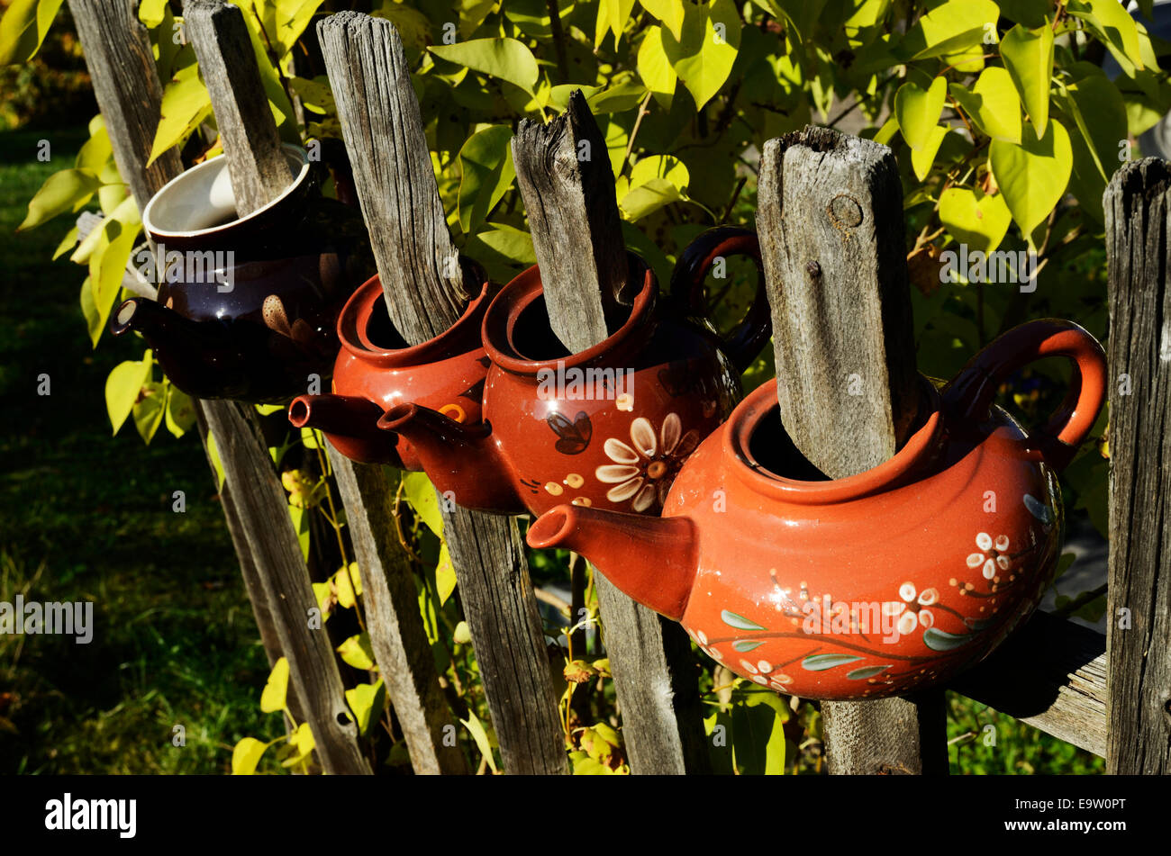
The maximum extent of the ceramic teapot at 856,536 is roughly 0.240 m.
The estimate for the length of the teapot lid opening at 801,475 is 0.090 m.
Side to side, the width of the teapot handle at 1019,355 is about 0.063 m.
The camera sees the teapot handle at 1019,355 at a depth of 0.665 m.
